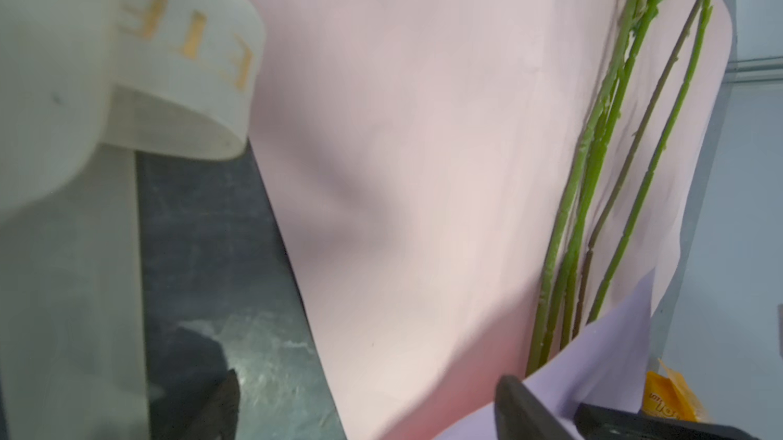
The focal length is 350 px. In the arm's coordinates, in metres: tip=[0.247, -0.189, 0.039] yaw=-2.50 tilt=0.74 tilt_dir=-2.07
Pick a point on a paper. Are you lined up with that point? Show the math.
Paper: pixel (436, 5)
Spot straight below the gripper: (300, 354)
Offset right in the picture ~ 0.054 m
Offset up in the picture ~ 0.107 m
Picture right, in the arm's axes = (cos(yaw), sin(yaw)) = (cos(-2.50), sin(-2.50)) = (-0.801, -0.598)
Picture up, in the arm's axes = (-sin(yaw), cos(yaw)) = (0.598, -0.801)
Move = offset right * picture right + offset up * picture up = 0.054 * (-0.801, -0.598) + 0.107 * (0.598, -0.801) = (0.021, -0.118) m
Goal = tip + move = (0.247, -0.189) + (0.021, -0.118) = (0.268, -0.307) m
Length of the move = sqrt(0.021**2 + (-0.118)**2) = 0.120 m
Lined up (within 0.02 m)? 0.120 >= 0.02, so no
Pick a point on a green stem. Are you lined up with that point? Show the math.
Green stem: pixel (703, 5)
Spot straight below the gripper: (300, 354)
Offset right in the picture ~ 0.338 m
Offset up in the picture ~ 0.155 m
Picture right, in the arm's axes = (cos(yaw), sin(yaw)) = (cos(-2.50), sin(-2.50)) = (-0.801, -0.598)
Picture up, in the arm's axes = (-sin(yaw), cos(yaw)) = (0.598, -0.801)
Move = offset right * picture right + offset up * picture up = 0.338 * (-0.801, -0.598) + 0.155 * (0.598, -0.801) = (-0.178, -0.326) m
Goal = tip + move = (0.247, -0.189) + (-0.178, -0.326) = (0.069, -0.515) m
Length of the move = sqrt((-0.178)**2 + (-0.326)**2) = 0.371 m
Lined up (within 0.02 m)? 0.371 >= 0.02, so no
